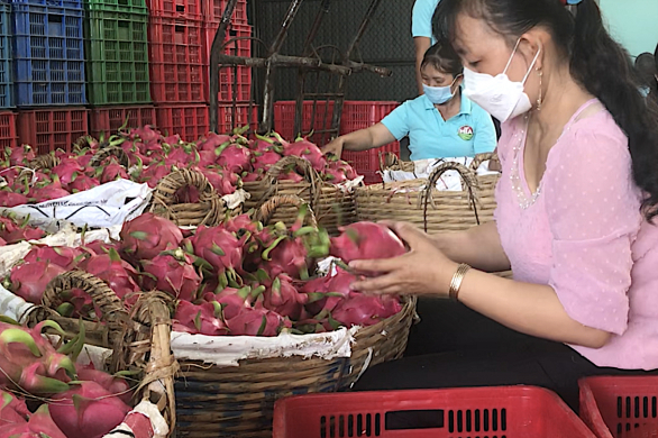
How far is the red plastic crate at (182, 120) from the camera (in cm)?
508.6
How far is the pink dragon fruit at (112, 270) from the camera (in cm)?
149.5
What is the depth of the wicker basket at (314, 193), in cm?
268.8
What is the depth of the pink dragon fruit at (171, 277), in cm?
154.9
